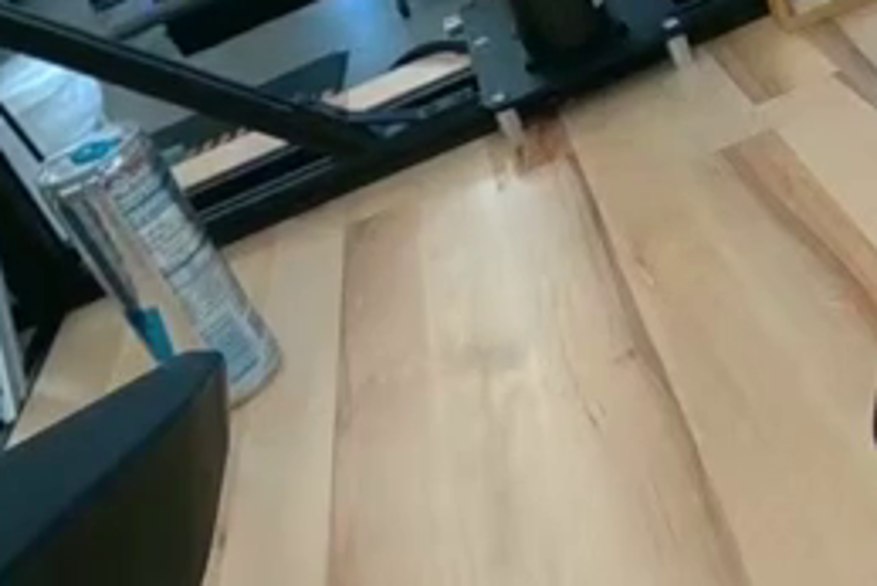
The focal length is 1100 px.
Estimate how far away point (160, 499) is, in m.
0.09
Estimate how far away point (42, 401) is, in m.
0.60
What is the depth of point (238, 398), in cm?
51.1
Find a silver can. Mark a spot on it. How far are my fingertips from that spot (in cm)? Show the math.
Where the fingertips would meet: pixel (565, 386), depth ~ 10.9 cm
Silver can: pixel (113, 194), depth ~ 46.2 cm
Forward = object depth - fingertip depth = 46.2 - 10.9 = 35.3 cm
Right of the fingertips ~ -15.6 cm
Down from the fingertips ~ -2.0 cm
Total distance = sqrt(forward**2 + right**2 + down**2) = sqrt(35.3**2 + (-15.6)**2 + (-2.0)**2) = 38.6 cm
